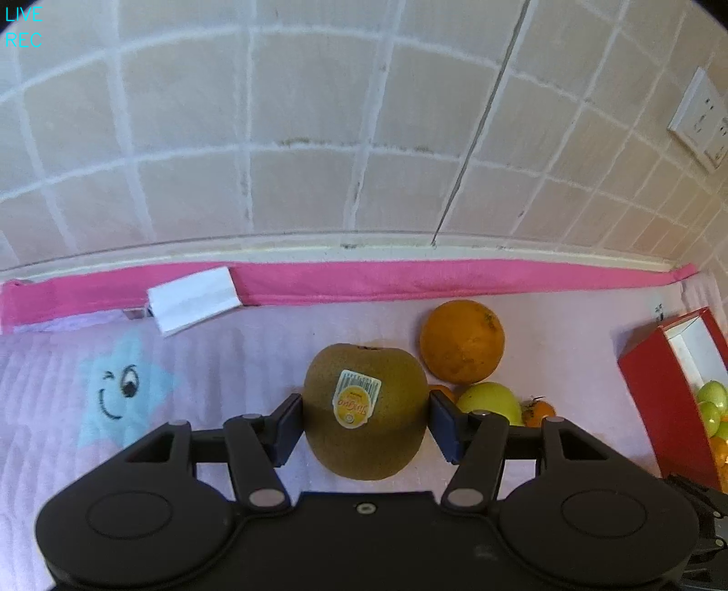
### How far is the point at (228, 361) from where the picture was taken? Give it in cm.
The point at (228, 361) has a depth from the camera of 20.6 cm.

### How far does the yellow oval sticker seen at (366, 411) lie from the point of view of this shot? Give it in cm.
From the look of it, the yellow oval sticker seen at (366, 411) is 12.3 cm from the camera.

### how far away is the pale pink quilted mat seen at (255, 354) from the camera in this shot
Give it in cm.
From where the picture was taken, the pale pink quilted mat seen at (255, 354) is about 21.4 cm away.

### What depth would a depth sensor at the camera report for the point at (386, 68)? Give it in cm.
Relative to the camera, the point at (386, 68) sits at a depth of 15.3 cm.

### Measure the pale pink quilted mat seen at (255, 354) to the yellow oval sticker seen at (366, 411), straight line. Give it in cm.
The distance of the pale pink quilted mat seen at (255, 354) from the yellow oval sticker seen at (366, 411) is about 11.7 cm.

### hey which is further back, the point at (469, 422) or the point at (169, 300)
Between the point at (469, 422) and the point at (169, 300), the object deeper in the scene is the point at (169, 300).

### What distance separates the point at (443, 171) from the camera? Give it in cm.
Measured from the camera, the point at (443, 171) is 22.2 cm away.

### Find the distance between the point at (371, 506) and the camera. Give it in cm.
The z-distance from the camera to the point at (371, 506) is 5.8 cm.

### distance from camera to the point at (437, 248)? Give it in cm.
The z-distance from the camera to the point at (437, 248) is 28.4 cm.

